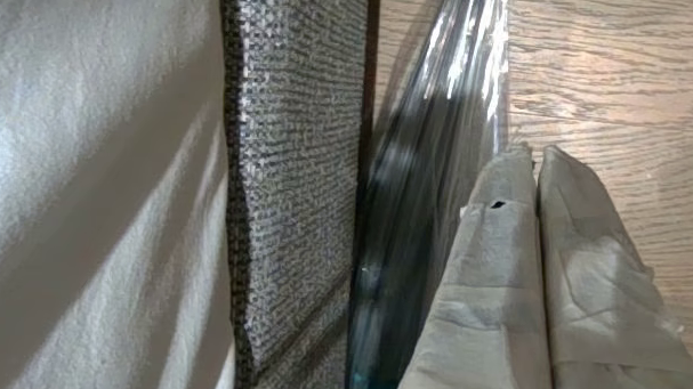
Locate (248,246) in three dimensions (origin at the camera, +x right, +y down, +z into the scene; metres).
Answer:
(-0.035, 0.020, 0.282)

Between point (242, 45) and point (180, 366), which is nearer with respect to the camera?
point (180, 366)

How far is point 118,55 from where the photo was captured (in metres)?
0.18

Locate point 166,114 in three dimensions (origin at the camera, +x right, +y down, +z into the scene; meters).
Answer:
(-0.047, -0.021, 0.208)

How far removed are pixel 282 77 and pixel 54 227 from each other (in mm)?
141

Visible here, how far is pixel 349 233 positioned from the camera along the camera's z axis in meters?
0.45

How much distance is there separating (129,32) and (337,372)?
0.976 ft

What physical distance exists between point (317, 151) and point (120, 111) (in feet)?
0.57

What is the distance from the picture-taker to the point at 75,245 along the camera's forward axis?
0.559 ft

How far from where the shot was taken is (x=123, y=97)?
0.603 ft

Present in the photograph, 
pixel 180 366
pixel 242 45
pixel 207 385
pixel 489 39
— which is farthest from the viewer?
pixel 489 39

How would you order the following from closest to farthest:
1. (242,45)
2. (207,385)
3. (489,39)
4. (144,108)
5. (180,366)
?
(144,108), (180,366), (207,385), (242,45), (489,39)

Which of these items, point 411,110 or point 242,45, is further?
point 411,110

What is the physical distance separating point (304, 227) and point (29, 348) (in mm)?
186

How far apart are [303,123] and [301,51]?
0.099 feet

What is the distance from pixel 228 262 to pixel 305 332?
0.10m

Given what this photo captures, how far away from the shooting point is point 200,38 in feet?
0.74

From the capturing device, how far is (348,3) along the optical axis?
0.39m

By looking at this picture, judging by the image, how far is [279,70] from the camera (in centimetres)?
28.5

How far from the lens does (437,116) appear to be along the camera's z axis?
0.55m

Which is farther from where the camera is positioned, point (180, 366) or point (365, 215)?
point (365, 215)

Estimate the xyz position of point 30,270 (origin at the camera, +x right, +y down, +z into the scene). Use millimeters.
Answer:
(-61, 15, 155)

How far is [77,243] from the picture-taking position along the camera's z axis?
17.0cm
